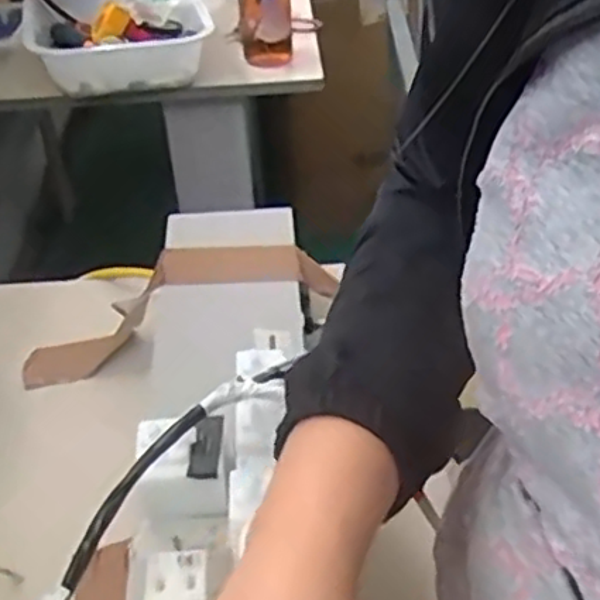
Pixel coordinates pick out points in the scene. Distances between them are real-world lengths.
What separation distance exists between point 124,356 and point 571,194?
513mm

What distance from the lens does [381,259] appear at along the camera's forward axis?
37.9 cm

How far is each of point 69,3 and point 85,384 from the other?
0.862 m

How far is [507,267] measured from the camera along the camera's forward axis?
0.853 feet

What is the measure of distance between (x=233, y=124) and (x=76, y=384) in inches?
26.17

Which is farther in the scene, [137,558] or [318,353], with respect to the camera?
[137,558]

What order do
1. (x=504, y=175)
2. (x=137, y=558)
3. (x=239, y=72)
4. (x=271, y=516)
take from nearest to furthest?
1. (x=504, y=175)
2. (x=271, y=516)
3. (x=137, y=558)
4. (x=239, y=72)

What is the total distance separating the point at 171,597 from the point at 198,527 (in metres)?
0.076

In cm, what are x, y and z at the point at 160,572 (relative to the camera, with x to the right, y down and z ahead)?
(-7.1, 13.9, 40.3)

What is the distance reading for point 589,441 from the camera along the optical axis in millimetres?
233

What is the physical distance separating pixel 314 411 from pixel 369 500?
0.045 metres

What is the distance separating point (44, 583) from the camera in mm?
534

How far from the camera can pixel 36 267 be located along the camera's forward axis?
8.357 feet

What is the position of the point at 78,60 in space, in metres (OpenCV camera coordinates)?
(-0.290, -0.313, 1.066)

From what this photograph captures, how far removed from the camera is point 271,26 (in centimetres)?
117.0

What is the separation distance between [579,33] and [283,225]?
48.6 centimetres

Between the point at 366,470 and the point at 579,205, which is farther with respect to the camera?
the point at 366,470

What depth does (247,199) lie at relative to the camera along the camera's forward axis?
51.57 inches

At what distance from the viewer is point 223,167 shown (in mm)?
1255

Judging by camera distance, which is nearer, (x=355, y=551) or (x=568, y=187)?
(x=568, y=187)

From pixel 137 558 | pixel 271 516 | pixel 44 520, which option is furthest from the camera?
pixel 44 520

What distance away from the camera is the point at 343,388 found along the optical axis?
0.326 meters

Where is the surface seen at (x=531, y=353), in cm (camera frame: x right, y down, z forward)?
(7.2, 1.7, 24.9)
